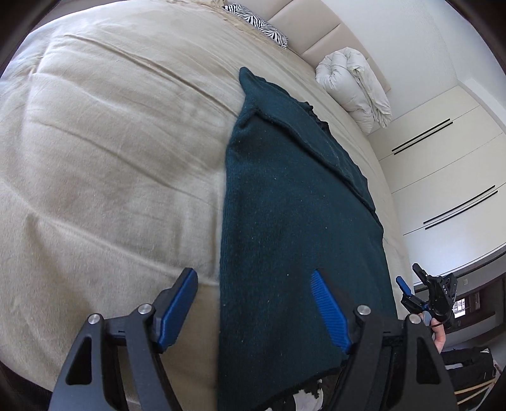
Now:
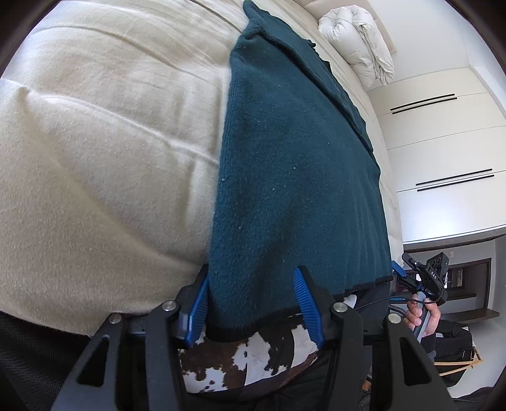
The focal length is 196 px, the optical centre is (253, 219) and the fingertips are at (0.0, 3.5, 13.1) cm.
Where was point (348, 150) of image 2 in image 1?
[347, 223]
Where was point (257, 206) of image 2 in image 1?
[255, 320]
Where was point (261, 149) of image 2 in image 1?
[255, 266]
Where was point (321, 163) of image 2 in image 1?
[317, 255]
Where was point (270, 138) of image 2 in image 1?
[263, 251]
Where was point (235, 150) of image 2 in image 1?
[231, 276]
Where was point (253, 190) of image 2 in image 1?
[248, 307]
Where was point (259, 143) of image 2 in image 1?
[253, 261]
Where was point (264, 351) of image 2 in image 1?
out of view
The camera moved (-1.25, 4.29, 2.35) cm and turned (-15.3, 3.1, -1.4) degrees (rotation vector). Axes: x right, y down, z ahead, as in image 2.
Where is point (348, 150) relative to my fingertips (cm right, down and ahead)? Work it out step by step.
In image 1: (347, 223)
Lens distortion: too large to triangulate
Depth by eye ≈ 28.2 cm
Right of the camera ≈ 15.7 cm
Down from the camera ≈ -11.5 cm
From the fingertips = (right, down, depth) - fingertips = (15.7, -11.5, 28.2) - (0.0, 3.5, 13.1) = (15.7, -15.0, 15.1) cm
Between the fingers? no
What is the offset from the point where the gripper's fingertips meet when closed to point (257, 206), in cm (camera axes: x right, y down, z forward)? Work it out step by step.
In image 1: (255, 320)
Lens distortion: too large to triangulate
Depth by eye ≈ 11.7 cm
Right of the camera = (x - centre x) × depth / focal length = (257 - 253) × 11.7 / 196 = 0.2 cm
Down from the camera = (y - centre y) × depth / focal length = (206 - 219) × 11.7 / 196 = -0.8 cm
From the fingertips = (right, down, depth) - fingertips = (0.2, -0.8, 11.7) - (0.0, 3.5, 13.1) = (0.2, -4.3, -1.4) cm
Between the fingers? no
